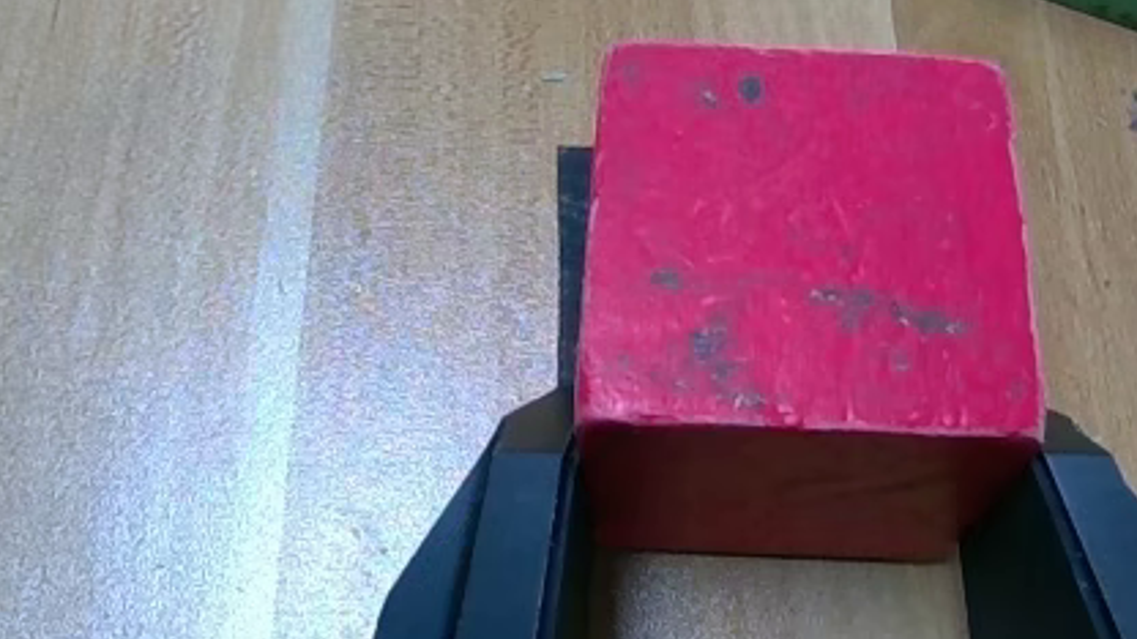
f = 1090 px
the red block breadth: 4.0 cm.
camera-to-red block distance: 9.7 cm.
